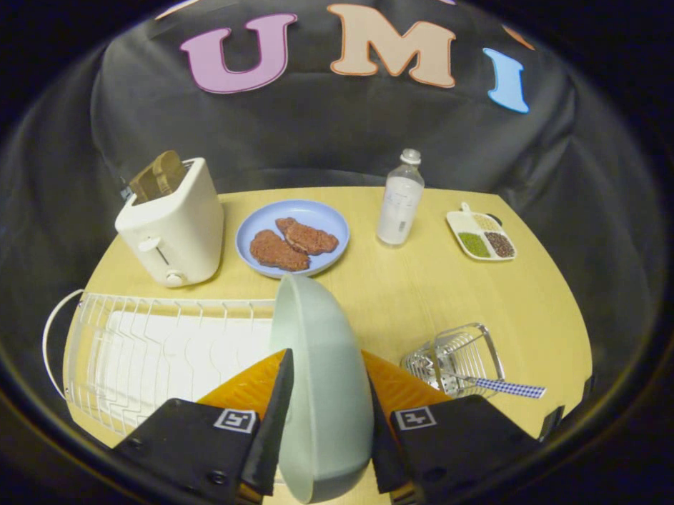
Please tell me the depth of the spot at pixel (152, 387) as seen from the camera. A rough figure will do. That's 20 cm.
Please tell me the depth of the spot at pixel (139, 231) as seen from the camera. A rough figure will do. That's 24 cm.
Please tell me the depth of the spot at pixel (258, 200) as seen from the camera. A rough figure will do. That's 54 cm.
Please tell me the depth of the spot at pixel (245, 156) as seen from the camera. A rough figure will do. That's 62 cm.
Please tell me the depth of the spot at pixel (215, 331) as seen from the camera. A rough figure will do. That's 28 cm.
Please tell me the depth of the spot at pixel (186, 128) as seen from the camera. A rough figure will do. That's 49 cm.
